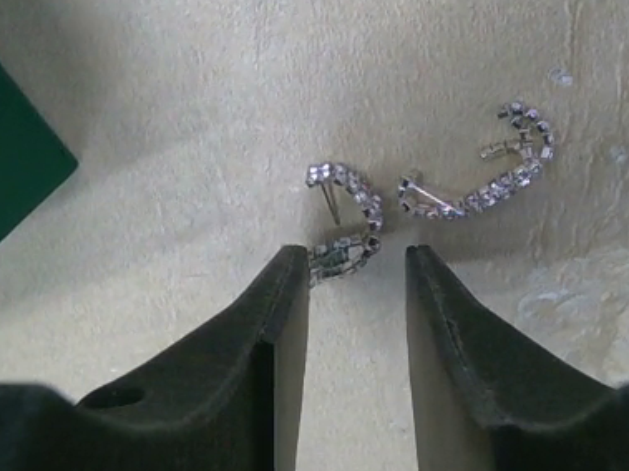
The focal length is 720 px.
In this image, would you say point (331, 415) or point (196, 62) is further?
point (331, 415)

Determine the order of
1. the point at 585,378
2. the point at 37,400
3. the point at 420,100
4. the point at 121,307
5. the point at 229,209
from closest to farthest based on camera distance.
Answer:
the point at 37,400
the point at 585,378
the point at 420,100
the point at 229,209
the point at 121,307

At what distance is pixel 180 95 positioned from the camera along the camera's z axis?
0.478ft

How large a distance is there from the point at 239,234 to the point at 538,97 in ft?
0.23

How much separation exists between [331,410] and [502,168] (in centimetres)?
7.9

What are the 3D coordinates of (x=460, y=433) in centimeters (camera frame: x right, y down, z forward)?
(1.4, 1.9, 7.1)

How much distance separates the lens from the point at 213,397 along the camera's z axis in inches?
2.91

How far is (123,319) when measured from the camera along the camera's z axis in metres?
0.18

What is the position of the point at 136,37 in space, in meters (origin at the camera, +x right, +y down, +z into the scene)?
(-0.034, -0.039, 0.141)

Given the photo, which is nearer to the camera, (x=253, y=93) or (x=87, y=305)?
(x=253, y=93)

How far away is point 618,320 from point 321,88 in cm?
8.1

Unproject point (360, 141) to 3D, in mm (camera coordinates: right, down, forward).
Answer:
(9, -19, 143)

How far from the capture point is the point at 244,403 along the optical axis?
0.08 meters

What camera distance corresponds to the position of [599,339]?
15.7cm

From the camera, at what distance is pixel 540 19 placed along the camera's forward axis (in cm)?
12.3

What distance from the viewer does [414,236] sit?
0.500 ft

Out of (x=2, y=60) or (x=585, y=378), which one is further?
(x=2, y=60)

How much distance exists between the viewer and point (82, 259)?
0.17 m

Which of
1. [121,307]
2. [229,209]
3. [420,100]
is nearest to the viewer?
[420,100]

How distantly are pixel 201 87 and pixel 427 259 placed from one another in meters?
0.06

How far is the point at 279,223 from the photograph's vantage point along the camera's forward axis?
0.16 metres

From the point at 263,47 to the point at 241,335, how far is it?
63mm

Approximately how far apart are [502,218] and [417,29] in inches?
1.69
